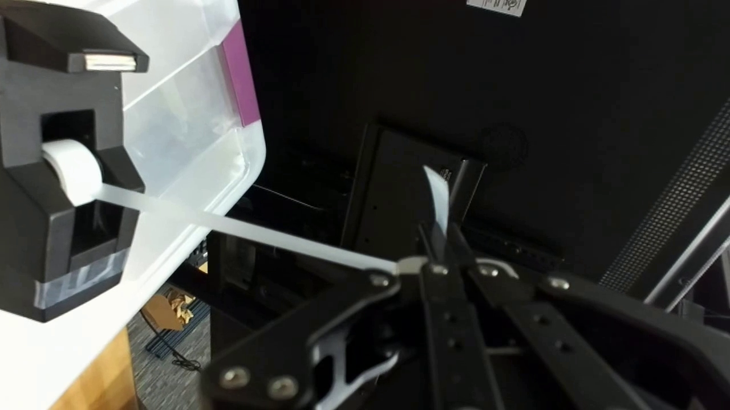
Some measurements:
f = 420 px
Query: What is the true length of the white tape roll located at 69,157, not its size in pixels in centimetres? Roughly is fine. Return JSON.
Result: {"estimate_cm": 4}
